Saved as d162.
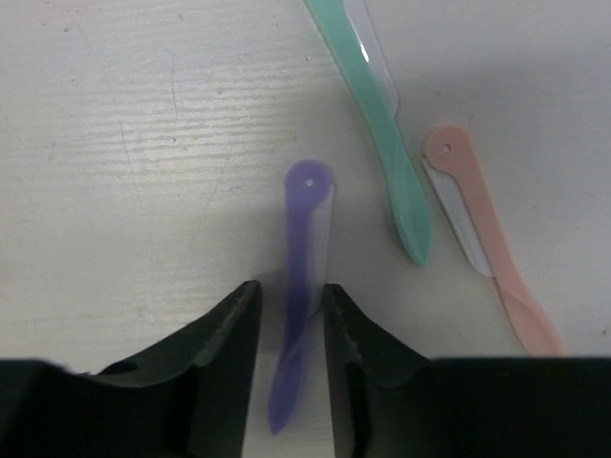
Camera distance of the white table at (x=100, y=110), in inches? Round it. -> Around 5 in.
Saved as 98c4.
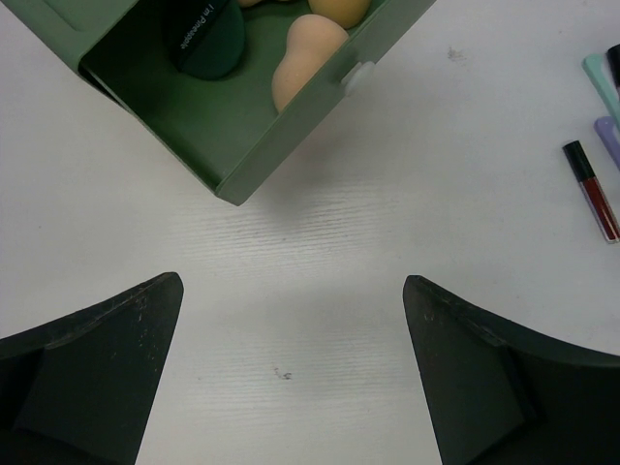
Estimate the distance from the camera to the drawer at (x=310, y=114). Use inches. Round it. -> Around 7 in.
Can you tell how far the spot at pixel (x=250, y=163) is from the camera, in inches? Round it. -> Around 7 in.
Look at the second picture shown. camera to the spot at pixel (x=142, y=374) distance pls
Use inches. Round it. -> Around 5 in.
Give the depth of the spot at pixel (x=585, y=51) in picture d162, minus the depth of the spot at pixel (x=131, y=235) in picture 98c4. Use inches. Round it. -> -10 in.
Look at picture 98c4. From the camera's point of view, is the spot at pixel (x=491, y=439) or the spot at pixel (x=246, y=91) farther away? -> The spot at pixel (x=246, y=91).
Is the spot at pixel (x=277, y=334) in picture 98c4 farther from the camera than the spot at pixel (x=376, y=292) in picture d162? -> Yes.
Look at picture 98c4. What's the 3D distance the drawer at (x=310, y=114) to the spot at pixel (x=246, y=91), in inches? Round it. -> Around 2 in.
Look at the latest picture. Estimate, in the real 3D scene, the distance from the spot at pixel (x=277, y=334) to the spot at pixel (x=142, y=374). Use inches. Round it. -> Around 10 in.
